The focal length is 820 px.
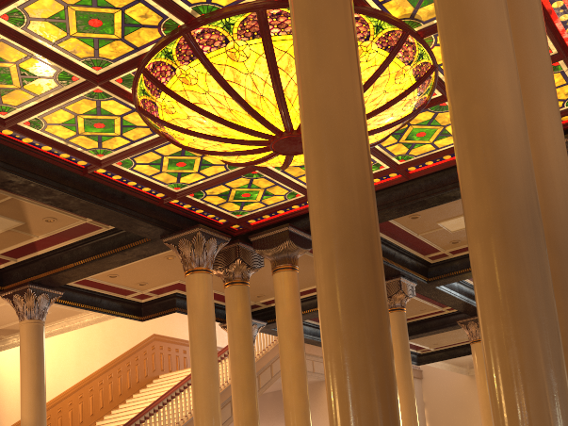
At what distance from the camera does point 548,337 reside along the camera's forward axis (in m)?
3.38

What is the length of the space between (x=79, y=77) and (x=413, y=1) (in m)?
3.11

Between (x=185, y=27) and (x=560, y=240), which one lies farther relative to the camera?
(x=185, y=27)

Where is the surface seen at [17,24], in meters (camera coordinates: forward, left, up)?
(7.23, 2.16, 1.50)

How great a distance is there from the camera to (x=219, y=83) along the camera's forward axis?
751cm

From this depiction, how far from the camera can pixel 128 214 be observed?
1044cm

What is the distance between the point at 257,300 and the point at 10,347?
5.25 m

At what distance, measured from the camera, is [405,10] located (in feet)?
24.2

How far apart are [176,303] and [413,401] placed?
14.9 ft

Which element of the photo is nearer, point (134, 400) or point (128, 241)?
point (128, 241)

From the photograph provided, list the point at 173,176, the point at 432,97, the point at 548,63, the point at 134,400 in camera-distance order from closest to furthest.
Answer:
the point at 548,63 < the point at 432,97 < the point at 173,176 < the point at 134,400

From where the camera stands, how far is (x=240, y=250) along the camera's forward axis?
454 inches

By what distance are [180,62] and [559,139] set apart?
396 cm

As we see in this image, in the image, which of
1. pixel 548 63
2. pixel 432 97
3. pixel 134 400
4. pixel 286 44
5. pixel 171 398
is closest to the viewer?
pixel 548 63

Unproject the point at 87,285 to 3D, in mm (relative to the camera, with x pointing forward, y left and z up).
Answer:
(13820, 3189, -1208)

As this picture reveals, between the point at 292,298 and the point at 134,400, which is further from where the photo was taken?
the point at 134,400

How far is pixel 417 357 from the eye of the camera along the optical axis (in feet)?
72.5

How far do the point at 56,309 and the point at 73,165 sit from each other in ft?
21.0

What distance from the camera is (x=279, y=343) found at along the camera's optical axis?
10893 mm

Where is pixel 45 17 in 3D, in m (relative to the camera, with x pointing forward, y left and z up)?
(7.17, 1.92, 1.54)

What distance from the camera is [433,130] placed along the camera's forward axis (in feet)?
31.3

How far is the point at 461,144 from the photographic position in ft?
12.5

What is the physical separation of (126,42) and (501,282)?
5.00 meters
